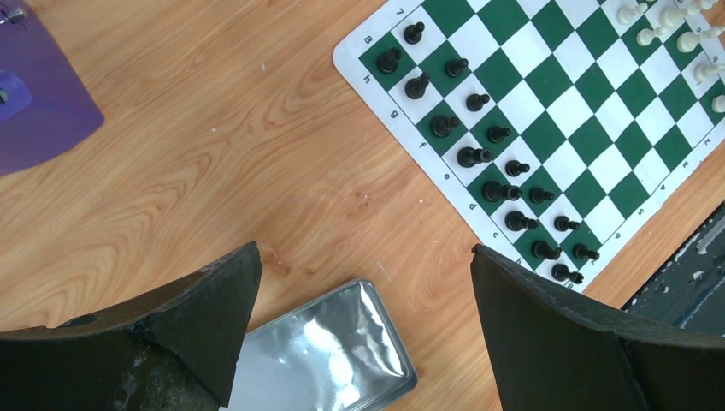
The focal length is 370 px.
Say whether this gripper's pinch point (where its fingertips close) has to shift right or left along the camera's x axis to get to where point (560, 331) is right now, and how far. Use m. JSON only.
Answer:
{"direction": "right", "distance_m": 0.045}

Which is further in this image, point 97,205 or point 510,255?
point 510,255

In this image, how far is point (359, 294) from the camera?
0.325 metres

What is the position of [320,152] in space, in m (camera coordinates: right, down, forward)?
(-0.041, -0.047, 0.312)

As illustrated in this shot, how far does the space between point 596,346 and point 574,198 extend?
1.117 feet

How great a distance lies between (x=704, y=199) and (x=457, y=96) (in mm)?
312

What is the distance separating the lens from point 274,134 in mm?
303

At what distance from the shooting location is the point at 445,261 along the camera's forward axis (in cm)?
34.4

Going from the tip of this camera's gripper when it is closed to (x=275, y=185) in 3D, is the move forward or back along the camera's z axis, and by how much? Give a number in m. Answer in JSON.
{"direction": "forward", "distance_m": 0.158}

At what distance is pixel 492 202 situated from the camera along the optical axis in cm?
34.7

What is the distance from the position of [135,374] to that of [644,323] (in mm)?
102

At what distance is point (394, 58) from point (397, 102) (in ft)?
0.124

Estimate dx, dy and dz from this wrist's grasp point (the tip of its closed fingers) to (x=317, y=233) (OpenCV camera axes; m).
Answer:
(-0.043, 0.003, 0.168)

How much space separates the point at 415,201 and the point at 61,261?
0.285m

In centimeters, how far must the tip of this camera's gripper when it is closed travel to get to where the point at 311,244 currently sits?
17.5

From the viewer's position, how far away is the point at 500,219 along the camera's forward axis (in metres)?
0.351

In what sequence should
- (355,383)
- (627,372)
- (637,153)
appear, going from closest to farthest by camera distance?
(627,372) → (355,383) → (637,153)

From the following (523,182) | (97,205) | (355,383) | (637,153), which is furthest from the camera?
(637,153)

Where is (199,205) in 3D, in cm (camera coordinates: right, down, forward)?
(-13.6, -0.3, 29.6)

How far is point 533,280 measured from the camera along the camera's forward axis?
10.7 centimetres

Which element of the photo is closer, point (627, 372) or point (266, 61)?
point (627, 372)

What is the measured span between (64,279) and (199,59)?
198 mm

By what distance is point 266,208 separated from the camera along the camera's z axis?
307 mm

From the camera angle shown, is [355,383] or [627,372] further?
[355,383]

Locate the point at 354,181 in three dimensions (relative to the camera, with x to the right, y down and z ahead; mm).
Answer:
(-13, -24, 320)

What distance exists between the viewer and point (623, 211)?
380 mm

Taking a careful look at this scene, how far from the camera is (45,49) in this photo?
24.7cm
